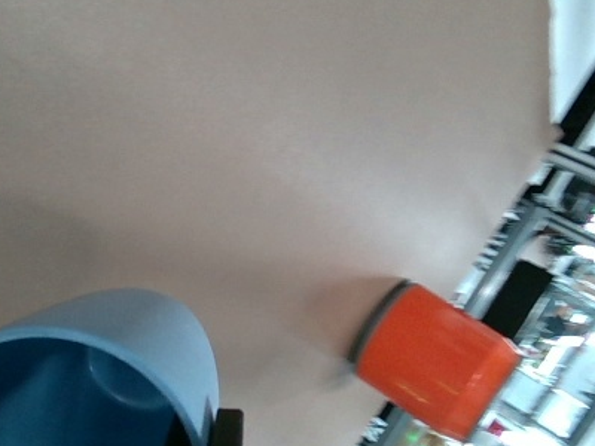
depth to pixel (197, 208): 0.40m
pixel (386, 314) vs pixel (12, 141) nearer: Pixel (12, 141)
depth at pixel (405, 5): 0.50m
pixel (128, 133) observed depth: 0.31m
pixel (37, 176) observed depth: 0.28m
est. distance pixel (128, 133) to pixel (124, 5): 0.07m
depth to pixel (124, 5): 0.27m
Euclidean distance pixel (405, 5) to pixel (37, 176): 0.35m
